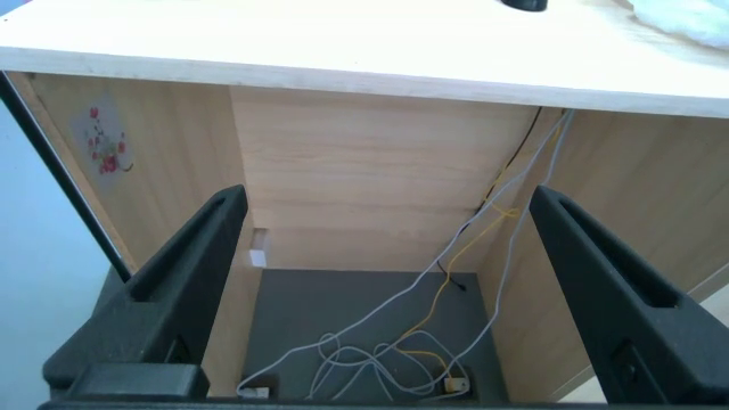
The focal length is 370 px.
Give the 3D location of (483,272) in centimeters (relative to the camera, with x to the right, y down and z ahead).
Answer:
(38.3, 19.9, 125.9)

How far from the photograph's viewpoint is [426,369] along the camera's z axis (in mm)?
1108

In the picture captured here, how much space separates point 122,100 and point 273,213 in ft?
2.254

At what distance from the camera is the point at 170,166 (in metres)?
0.531

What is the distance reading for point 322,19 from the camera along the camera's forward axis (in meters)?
0.339

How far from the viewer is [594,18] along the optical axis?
41.1cm

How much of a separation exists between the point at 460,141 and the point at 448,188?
152mm

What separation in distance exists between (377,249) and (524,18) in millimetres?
903

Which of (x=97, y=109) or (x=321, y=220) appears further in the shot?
(x=321, y=220)

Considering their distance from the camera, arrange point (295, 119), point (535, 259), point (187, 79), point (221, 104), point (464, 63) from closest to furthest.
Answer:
point (187, 79), point (464, 63), point (221, 104), point (295, 119), point (535, 259)

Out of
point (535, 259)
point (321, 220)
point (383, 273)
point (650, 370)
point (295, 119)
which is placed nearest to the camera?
point (650, 370)

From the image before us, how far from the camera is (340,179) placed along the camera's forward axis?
3.292ft

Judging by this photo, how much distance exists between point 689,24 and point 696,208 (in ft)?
0.985

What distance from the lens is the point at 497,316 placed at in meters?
1.165

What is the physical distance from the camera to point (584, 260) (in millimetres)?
105

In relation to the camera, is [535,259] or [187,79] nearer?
[187,79]

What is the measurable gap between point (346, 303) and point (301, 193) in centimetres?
40.1

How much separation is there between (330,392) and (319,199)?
1.734 ft

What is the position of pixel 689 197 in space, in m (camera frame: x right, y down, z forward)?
(0.485, -0.022, 0.582)

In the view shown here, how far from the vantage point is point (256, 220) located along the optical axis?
110.4 centimetres

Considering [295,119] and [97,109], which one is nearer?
[97,109]

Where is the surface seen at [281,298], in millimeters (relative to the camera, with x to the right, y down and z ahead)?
(-264, 274, 1209)

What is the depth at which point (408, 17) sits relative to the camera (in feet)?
1.181
